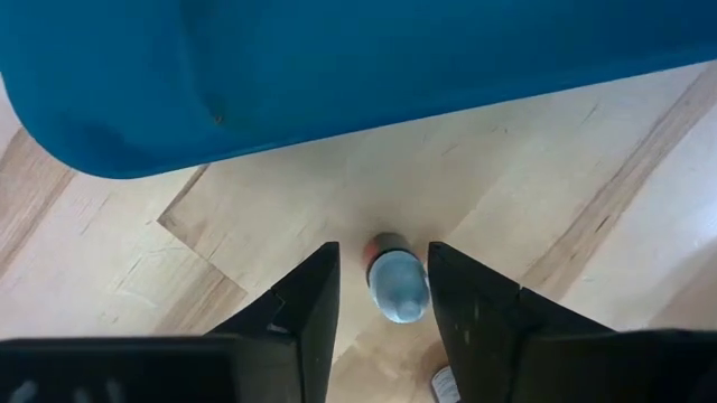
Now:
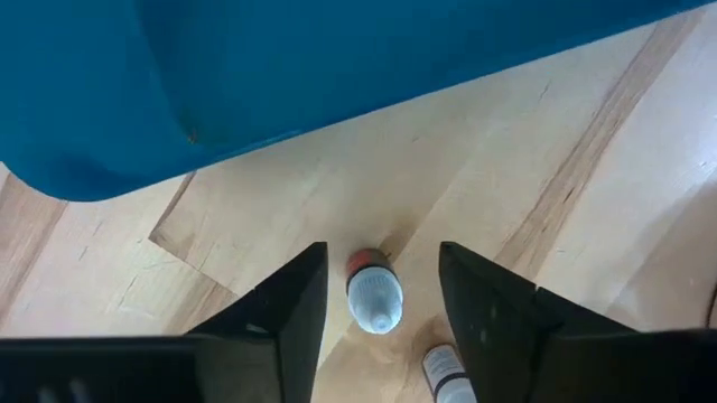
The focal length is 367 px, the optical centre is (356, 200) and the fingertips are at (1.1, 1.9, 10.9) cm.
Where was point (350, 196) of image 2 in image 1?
[374, 200]
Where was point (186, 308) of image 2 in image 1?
[190, 298]
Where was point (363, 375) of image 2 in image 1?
[370, 387]
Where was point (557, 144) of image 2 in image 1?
[597, 170]
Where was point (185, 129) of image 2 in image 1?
[210, 113]
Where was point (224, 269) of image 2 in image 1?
[234, 261]
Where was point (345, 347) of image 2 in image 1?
[352, 357]
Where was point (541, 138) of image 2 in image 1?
[581, 161]
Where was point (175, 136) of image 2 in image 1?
[197, 117]
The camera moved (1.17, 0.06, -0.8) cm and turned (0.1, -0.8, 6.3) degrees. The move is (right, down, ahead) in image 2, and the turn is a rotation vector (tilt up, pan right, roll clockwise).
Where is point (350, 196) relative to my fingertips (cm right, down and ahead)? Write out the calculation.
Same point in image 1: (374, 200)
Lens distortion: small
With the camera's turn undone = (374, 200) rotated by (-0.1, 0.8, -6.3) degrees = (379, 198)
Disparity in x = 379 - 350 = 29 px
Pixels from centre = 379 - 356 = 23 px
Depth = (focal length * move right - pixels from centre * move ahead) / disparity = (367 * 1.17 - 23 * (-0.8)) / 29 = (429.39 - (-18.4)) / 29 = 447.79 / 29 = 15.4 cm
Right of the camera = (x - centre x) * depth / focal length = (350 - 356) * 15.4 / 367 = -0.3 cm
Down from the camera = (y - centre y) * depth / focal length = (196 - 200) * 15.4 / 367 = -0.2 cm
Offset = (right, down, depth) - fingertips = (-0.3, -0.2, 15.4) - (1.1, 1.9, 10.9) = (-1.4, -2.1, 4.5) cm
Between the fingers? no
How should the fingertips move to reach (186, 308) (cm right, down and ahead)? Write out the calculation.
Same point in image 1: (190, 298)
Lens distortion: small
With the camera's turn undone = (190, 298) rotated by (-0.1, 0.8, -6.3) degrees = (208, 315)
Disparity in x = 208 - 186 = 22 px
Pixels from centre = 208 - 356 = -148 px
Depth = (focal length * move right - pixels from centre * move ahead) / disparity = (367 * 1.17 - (-148) * (-0.8)) / 22 = (429.39 - 118.4) / 22 = 310.99 / 22 = 14.1 cm
Right of the camera = (x - centre x) * depth / focal length = (186 - 356) * 14.1 / 367 = -6.5 cm
Down from the camera = (y - centre y) * depth / focal length = (308 - 200) * 14.1 / 367 = 4.1 cm
Offset = (right, down, depth) - fingertips = (-6.5, 4.1, 14.1) - (1.1, 1.9, 10.9) = (-7.6, 2.2, 3.2) cm
Between the fingers? no
